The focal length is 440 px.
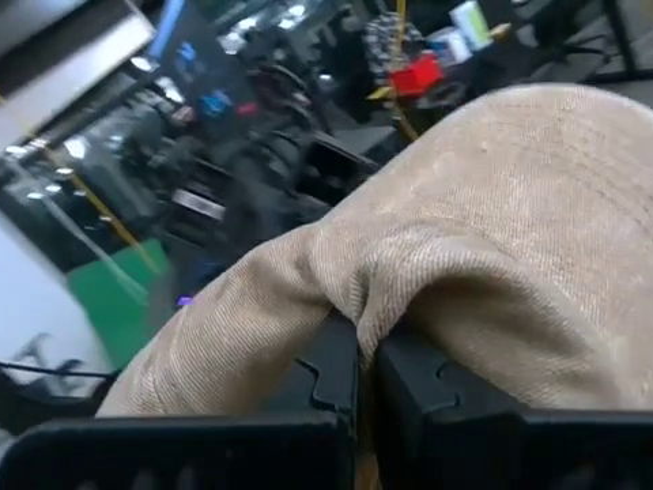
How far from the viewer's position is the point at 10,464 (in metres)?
0.035

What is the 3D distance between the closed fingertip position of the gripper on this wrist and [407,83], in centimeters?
235.6

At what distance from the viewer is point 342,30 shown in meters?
3.608

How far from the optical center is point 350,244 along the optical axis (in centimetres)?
9.8

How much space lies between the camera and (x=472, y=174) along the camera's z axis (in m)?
0.110

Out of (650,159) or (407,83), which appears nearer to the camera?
(650,159)

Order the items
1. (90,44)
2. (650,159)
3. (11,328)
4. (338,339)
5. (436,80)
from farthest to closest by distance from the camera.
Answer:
1. (90,44)
2. (11,328)
3. (436,80)
4. (650,159)
5. (338,339)

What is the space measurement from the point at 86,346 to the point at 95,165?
1.365 m

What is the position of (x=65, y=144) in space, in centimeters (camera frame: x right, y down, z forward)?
(-195.2, -75.0, 327.8)

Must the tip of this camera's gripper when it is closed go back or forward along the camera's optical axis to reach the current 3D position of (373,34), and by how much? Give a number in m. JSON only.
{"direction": "forward", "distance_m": 3.083}

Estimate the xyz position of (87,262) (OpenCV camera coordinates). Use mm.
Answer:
(-1860, 132, 3416)

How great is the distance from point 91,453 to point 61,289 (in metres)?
3.838

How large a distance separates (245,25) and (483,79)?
192.2cm

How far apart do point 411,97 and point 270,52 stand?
1698 mm

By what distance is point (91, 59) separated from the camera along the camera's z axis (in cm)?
322.2

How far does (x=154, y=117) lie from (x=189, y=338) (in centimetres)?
369.6

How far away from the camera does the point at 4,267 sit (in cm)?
299.8

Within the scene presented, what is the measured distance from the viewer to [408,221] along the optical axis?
9.9 cm

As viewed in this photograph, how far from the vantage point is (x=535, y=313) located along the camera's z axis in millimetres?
90

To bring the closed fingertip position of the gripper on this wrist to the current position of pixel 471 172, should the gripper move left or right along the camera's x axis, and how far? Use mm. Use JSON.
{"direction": "right", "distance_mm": 27}

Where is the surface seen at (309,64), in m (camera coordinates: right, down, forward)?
(-0.138, -1.478, 3.625)

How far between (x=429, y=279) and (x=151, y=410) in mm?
74

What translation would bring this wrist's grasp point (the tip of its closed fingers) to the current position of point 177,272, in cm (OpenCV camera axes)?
(-44.6, 6.3, 118.6)

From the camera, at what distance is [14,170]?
3200 millimetres

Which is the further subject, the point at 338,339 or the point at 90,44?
the point at 90,44

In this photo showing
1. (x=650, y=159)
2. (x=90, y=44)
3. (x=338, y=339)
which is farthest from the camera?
(x=90, y=44)

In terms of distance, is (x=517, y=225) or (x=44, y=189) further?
(x=44, y=189)
